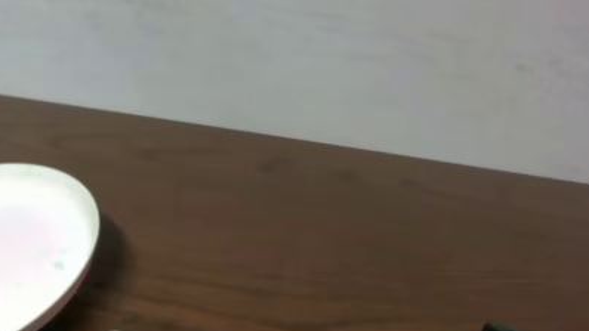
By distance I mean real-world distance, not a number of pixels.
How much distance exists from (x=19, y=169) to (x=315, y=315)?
0.251m

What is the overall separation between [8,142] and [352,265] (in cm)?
37.9

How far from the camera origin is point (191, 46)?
22.51 inches

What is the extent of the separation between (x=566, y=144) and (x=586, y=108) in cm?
4.7

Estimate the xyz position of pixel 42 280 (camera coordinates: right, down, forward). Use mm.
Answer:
(-159, 72, 281)

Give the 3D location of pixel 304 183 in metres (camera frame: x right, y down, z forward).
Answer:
(0.009, 0.020, 0.524)

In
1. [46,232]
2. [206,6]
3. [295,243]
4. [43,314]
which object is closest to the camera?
[43,314]

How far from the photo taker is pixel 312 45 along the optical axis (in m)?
0.576

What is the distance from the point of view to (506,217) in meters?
0.540

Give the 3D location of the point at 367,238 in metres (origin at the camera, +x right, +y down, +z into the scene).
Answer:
(0.066, 0.068, 0.453)

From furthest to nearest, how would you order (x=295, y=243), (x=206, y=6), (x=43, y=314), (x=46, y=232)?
(x=206, y=6) > (x=295, y=243) > (x=46, y=232) > (x=43, y=314)

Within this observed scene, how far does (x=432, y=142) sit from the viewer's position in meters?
0.633

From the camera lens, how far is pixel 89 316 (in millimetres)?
299

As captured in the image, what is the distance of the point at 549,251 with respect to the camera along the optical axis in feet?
1.619

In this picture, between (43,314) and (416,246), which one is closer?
(43,314)

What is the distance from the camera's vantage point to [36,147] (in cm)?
48.7

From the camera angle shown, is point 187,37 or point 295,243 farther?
point 187,37

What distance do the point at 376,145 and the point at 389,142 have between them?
0.054 ft

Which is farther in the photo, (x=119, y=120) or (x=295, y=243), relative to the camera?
(x=119, y=120)

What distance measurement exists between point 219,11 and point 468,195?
352mm

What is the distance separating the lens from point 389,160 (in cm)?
62.0

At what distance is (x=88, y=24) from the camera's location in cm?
55.6

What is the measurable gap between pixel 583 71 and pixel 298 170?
1.127ft
